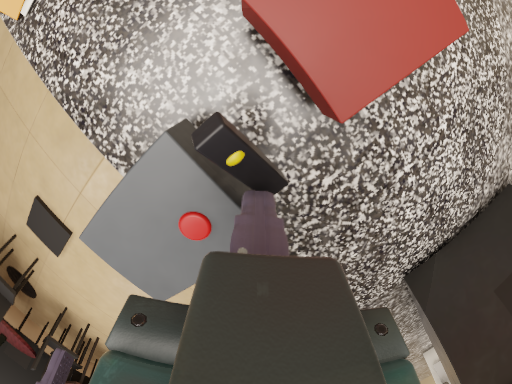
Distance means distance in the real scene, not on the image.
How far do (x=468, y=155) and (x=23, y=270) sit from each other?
3468mm

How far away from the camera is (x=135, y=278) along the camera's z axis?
0.22m

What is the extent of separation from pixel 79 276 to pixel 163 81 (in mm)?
2227

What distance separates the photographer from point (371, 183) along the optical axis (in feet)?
0.88

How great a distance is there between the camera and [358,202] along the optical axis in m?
0.28

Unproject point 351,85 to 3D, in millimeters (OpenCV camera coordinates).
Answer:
(70, -78, 149)

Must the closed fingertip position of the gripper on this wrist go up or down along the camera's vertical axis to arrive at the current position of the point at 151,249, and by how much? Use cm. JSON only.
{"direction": "down", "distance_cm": 4.7}

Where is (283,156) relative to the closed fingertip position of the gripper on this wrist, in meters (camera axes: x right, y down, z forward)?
(0.028, -0.045, 0.082)

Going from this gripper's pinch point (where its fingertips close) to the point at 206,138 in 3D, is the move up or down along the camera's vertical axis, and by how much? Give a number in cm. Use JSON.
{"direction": "up", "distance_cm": 3.5}

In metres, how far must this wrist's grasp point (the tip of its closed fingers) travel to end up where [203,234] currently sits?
0.06

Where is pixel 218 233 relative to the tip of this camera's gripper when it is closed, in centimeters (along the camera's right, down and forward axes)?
(-3.3, 2.8, 2.2)

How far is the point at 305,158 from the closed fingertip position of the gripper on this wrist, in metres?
0.11

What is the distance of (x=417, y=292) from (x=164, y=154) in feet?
1.36

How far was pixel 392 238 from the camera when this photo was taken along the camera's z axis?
311 mm

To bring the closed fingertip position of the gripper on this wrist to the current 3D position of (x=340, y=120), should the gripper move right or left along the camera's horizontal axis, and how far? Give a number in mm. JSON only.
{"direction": "right", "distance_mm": 61}

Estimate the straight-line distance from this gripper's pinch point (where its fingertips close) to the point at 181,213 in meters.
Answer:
0.06

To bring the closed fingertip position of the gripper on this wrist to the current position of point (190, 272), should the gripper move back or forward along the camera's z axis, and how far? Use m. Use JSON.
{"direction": "forward", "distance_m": 0.043}

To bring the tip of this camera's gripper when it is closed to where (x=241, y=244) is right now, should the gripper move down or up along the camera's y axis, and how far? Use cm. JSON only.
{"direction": "down", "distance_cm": 1.7}

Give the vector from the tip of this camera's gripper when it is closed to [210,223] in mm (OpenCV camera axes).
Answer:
(-38, 19, 16)

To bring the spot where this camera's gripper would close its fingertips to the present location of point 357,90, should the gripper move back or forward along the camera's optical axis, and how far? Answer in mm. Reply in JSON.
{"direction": "back", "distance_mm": 18}
